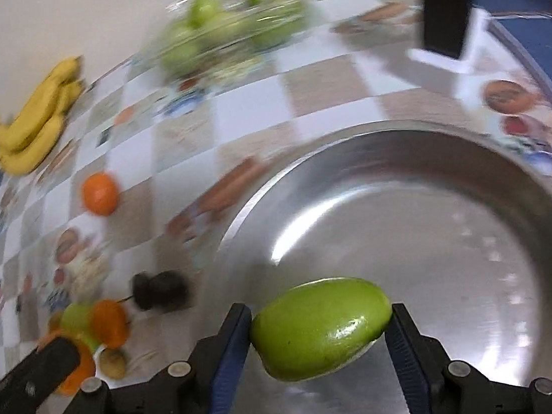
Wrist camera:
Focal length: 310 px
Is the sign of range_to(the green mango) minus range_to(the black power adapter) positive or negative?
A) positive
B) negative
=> B
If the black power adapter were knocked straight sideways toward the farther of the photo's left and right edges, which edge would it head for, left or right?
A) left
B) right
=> A
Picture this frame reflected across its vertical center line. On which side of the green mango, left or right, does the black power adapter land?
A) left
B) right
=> A
